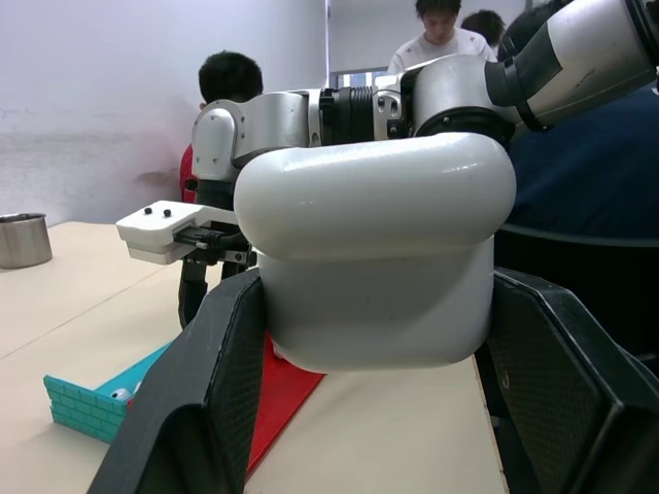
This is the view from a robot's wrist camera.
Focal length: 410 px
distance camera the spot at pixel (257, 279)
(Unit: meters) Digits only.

0.089

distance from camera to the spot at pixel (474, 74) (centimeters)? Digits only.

28.3

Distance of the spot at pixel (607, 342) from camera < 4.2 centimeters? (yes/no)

No

